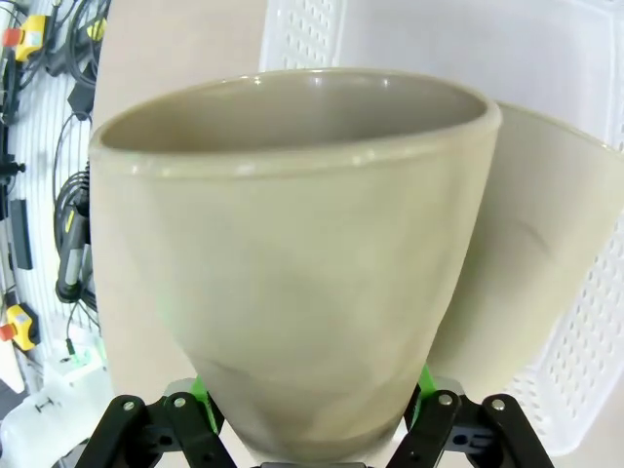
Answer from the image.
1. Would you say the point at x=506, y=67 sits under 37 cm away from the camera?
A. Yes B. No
A
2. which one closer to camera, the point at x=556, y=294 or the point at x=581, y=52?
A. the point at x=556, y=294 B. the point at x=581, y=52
A
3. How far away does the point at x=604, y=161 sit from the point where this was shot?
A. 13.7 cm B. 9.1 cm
B
